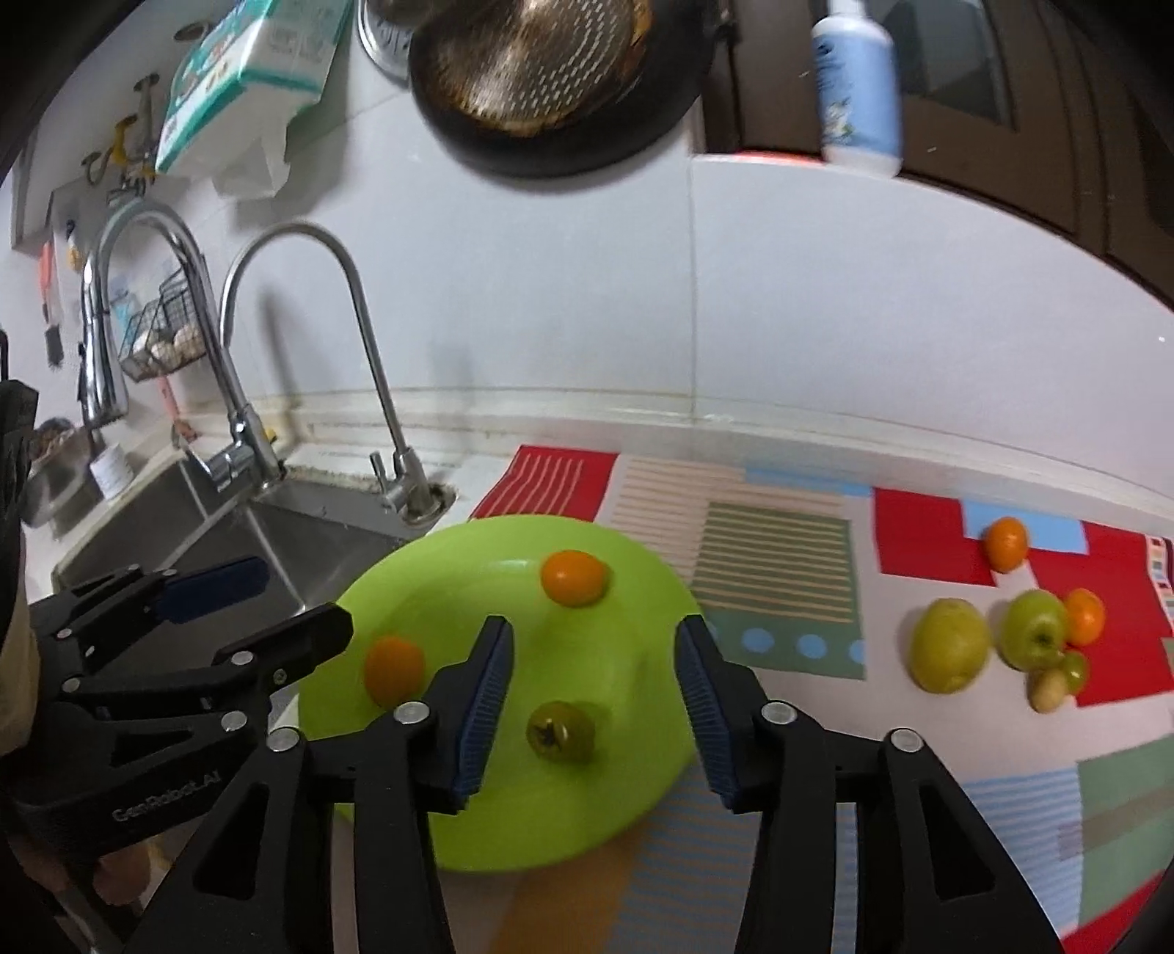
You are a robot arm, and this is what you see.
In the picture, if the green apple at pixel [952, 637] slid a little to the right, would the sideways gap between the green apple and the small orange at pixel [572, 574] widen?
Yes

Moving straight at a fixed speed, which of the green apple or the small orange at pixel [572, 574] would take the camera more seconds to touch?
The small orange

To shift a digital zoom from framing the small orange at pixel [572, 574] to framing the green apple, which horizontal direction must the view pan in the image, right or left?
Right

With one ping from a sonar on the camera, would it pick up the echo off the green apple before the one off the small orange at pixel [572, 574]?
Yes

